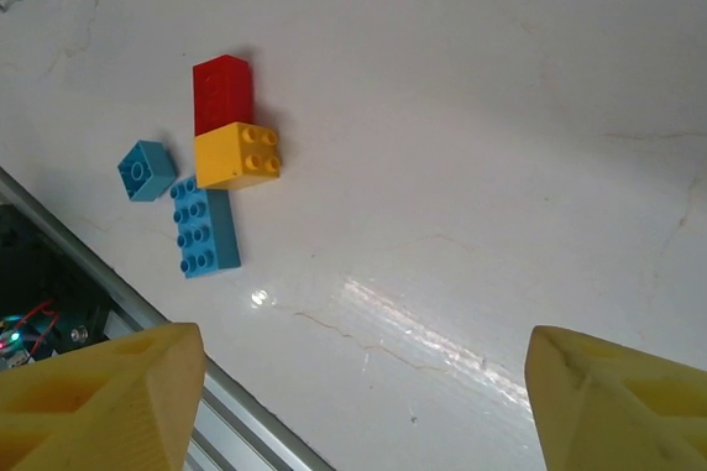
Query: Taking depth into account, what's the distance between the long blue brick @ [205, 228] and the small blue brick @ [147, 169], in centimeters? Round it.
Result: 7 centimeters
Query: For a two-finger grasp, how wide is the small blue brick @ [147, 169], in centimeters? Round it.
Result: 4 centimeters
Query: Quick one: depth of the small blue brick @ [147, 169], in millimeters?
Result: 339 millimeters
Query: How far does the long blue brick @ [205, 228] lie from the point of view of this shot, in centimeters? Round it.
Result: 30 centimeters
